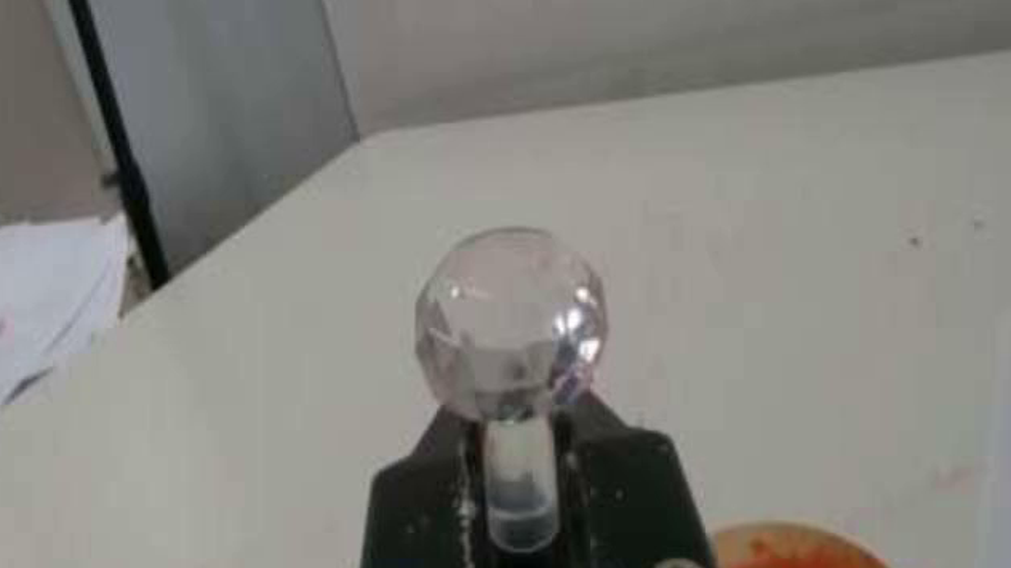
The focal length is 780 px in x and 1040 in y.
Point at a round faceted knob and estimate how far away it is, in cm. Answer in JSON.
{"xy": [509, 309], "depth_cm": 10.3}
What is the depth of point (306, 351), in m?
0.402
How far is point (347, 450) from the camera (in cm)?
32.4
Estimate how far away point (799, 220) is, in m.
0.358
